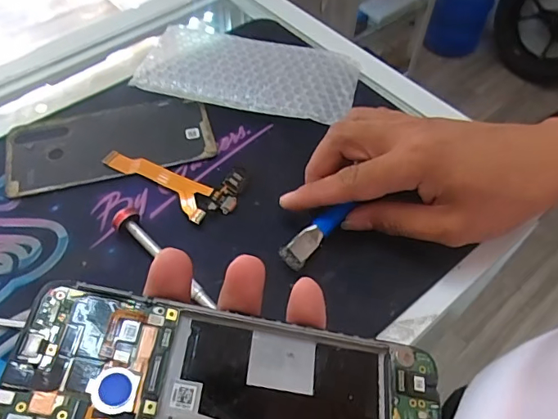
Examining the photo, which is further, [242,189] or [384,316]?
[242,189]

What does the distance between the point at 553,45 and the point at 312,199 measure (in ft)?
7.319

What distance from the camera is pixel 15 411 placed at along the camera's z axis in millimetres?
148

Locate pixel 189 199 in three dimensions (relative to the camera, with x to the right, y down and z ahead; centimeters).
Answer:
(-6.3, -0.7, 33.3)

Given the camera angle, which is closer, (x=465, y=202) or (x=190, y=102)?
(x=465, y=202)

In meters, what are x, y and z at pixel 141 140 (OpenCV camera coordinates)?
(-0.106, -0.054, 0.369)

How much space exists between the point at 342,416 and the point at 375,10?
52.80 inches

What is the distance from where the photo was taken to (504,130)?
288 millimetres

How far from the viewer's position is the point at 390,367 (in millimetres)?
186

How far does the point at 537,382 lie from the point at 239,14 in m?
0.447

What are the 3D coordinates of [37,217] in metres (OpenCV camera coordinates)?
(-0.168, 0.005, 0.329)

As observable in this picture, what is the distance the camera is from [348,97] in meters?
0.386

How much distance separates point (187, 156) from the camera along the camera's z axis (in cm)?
36.3

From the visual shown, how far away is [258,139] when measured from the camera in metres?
0.374

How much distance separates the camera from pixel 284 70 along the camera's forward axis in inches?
15.70

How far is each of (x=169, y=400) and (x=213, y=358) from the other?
20 millimetres

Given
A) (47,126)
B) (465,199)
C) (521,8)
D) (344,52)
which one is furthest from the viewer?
(521,8)

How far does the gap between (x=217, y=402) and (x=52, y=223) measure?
21.7 centimetres

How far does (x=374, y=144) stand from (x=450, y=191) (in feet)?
0.176

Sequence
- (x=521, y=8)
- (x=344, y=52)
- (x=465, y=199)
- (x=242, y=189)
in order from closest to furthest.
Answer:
(x=465, y=199) → (x=242, y=189) → (x=344, y=52) → (x=521, y=8)

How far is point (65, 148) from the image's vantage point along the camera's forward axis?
0.366 metres

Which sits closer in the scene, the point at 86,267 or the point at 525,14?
the point at 86,267
